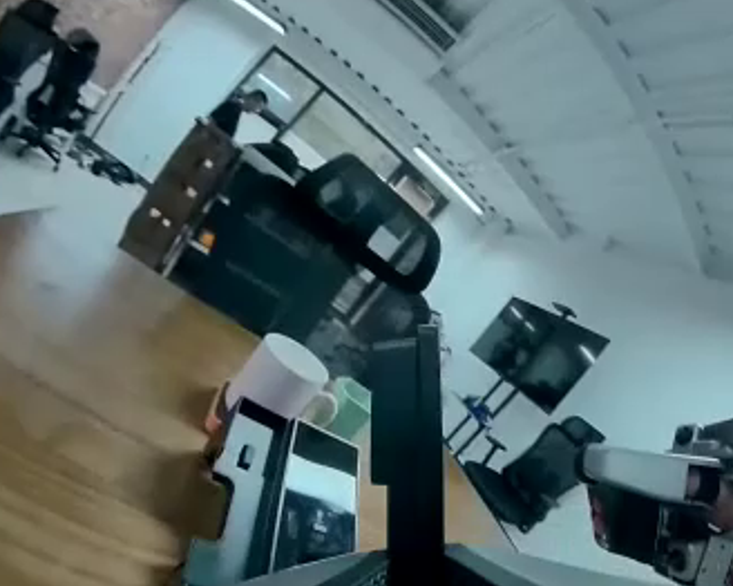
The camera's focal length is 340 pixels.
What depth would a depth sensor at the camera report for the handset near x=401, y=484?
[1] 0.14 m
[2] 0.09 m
2

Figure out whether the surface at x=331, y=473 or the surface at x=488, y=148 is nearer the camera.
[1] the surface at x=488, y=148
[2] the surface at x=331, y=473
2

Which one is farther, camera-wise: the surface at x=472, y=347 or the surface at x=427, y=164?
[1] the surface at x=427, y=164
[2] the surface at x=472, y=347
1

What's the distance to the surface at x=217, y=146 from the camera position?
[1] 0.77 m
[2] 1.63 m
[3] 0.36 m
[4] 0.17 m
2

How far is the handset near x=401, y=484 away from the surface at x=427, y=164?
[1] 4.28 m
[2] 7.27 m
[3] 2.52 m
1

